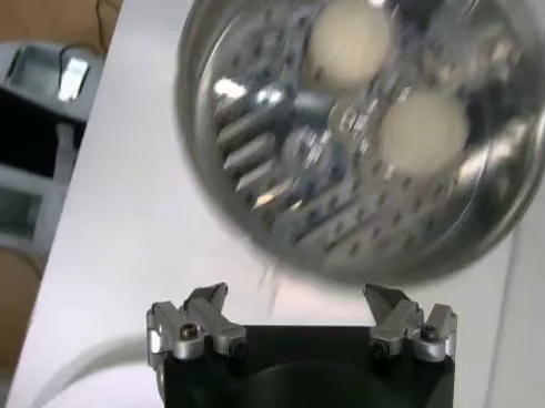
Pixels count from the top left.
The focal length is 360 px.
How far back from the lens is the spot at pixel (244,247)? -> 0.474 metres.
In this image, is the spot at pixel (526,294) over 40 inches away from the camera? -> No.
